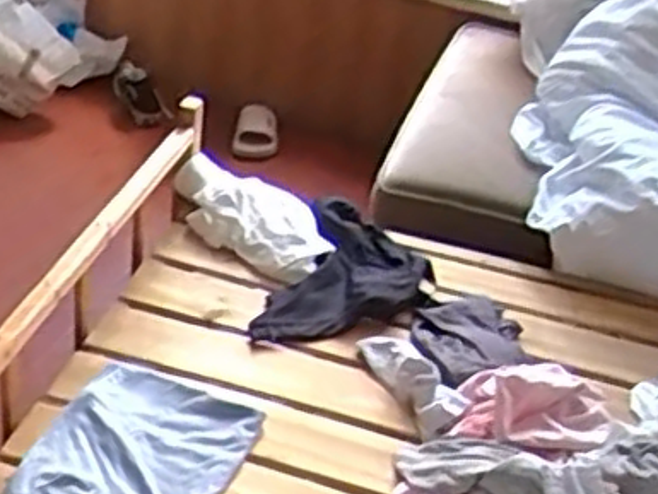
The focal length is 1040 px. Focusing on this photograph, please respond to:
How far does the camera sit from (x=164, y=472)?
51.18 inches

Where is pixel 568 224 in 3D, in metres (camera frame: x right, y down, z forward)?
(0.440, -0.038, 1.995)

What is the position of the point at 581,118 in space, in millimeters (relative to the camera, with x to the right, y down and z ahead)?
(490, -246, 2124)

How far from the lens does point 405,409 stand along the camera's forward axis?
1.51 metres

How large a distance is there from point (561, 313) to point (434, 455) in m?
0.62

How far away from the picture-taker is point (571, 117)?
7.158 ft

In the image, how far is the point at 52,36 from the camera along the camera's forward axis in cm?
282.0

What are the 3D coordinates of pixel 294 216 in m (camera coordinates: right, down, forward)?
(-0.060, -0.052, 1.815)

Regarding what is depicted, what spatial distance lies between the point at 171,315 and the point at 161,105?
1360mm

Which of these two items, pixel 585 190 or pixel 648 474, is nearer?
pixel 648 474

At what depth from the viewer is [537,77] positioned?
94.56 inches

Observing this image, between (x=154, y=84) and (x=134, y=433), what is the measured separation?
1720 mm

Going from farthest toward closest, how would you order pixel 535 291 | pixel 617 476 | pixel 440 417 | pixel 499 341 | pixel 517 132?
pixel 517 132, pixel 535 291, pixel 499 341, pixel 440 417, pixel 617 476

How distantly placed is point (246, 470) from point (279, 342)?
12.50 inches

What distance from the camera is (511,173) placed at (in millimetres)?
2228

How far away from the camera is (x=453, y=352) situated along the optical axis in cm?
160.8

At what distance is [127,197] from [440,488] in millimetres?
732

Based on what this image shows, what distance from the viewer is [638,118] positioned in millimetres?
2265

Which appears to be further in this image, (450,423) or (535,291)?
(535,291)

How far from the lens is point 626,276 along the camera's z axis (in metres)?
1.96

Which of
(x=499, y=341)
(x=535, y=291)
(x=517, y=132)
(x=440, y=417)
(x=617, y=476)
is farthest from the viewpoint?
(x=517, y=132)

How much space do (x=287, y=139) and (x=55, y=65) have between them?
26.13 inches

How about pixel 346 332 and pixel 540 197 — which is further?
pixel 540 197
